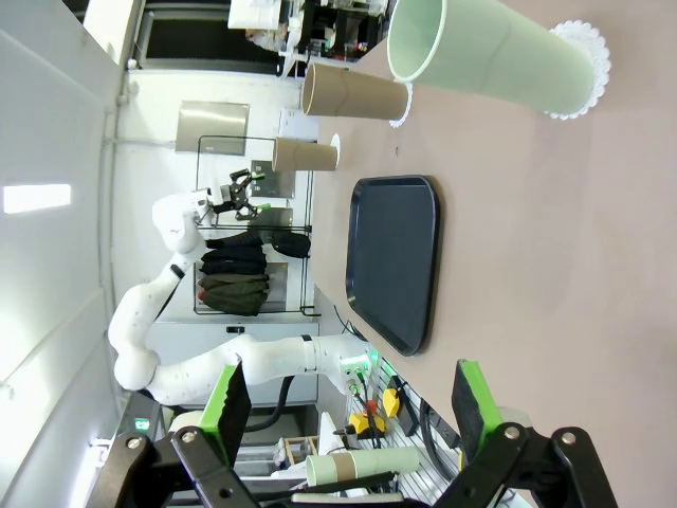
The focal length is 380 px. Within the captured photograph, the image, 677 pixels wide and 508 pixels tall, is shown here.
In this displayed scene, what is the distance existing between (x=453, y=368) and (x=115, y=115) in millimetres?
4508

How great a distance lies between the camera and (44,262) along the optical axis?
2.320 metres

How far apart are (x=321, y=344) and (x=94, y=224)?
347.3 cm

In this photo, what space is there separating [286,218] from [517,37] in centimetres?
432.7

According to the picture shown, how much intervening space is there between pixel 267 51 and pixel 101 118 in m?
2.088

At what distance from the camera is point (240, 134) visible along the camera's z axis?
4.089 metres

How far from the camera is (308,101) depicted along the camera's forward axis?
1.924 ft

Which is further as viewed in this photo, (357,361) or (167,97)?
(167,97)

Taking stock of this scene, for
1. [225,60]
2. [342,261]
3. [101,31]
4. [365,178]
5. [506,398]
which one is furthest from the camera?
[225,60]

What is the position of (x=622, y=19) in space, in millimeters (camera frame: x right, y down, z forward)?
(225, -199, 195)

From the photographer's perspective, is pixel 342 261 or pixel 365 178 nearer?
pixel 365 178

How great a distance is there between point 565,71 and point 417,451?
0.817m

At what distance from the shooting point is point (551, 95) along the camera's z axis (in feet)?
0.810

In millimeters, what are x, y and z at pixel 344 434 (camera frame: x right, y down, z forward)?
(13, 475, 1041)

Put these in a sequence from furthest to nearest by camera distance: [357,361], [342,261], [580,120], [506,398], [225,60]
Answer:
1. [225,60]
2. [357,361]
3. [342,261]
4. [506,398]
5. [580,120]

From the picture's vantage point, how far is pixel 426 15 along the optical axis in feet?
0.822

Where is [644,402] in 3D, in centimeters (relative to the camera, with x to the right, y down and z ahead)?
(22.0, 9.6, 20.2)

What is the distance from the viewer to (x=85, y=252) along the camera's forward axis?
3.183 m

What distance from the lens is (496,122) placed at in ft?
1.221

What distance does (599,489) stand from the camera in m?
0.069

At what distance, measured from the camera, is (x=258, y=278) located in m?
4.177

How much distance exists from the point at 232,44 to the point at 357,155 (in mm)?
4164

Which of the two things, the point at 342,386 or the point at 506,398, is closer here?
the point at 506,398
